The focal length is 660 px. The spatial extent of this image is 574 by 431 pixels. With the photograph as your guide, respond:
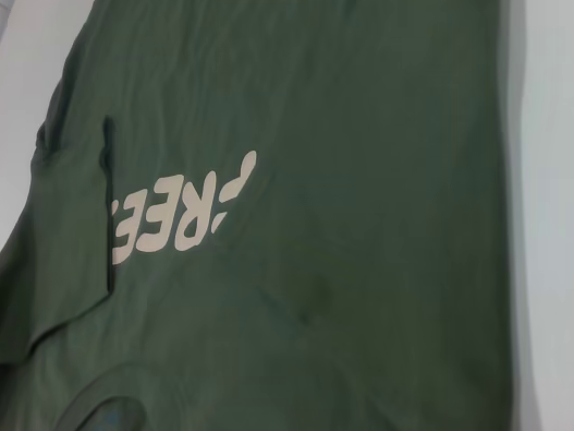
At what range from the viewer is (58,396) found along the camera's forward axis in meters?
0.448

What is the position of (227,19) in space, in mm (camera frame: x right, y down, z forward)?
(-42, -138, 468)

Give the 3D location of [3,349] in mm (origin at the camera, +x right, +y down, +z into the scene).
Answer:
(-226, 107, 533)

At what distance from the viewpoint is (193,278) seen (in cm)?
38.1

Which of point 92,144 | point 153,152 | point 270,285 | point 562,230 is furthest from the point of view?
point 92,144

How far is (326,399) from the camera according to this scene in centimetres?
27.8

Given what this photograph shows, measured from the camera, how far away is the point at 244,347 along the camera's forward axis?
326 mm

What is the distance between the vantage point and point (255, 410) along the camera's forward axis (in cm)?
30.5

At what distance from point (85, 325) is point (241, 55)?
0.694 feet

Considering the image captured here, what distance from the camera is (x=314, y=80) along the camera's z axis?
0.360 metres

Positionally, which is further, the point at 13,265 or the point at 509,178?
the point at 13,265

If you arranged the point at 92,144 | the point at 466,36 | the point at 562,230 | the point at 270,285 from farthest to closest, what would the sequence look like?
the point at 92,144 → the point at 270,285 → the point at 466,36 → the point at 562,230

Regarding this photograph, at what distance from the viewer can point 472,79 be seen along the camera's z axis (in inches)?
10.96

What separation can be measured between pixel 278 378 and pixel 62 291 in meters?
0.255

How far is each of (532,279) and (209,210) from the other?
0.682ft

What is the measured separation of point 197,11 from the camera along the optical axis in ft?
1.677

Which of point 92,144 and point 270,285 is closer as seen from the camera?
point 270,285

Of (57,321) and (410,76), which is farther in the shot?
(57,321)

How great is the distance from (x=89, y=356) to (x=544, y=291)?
1.002 ft

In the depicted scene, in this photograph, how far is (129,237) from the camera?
18.16 inches

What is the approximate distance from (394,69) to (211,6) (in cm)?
22.8

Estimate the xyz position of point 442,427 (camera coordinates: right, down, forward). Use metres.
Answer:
(0.056, 0.076, 0.238)

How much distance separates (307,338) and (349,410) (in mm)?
41
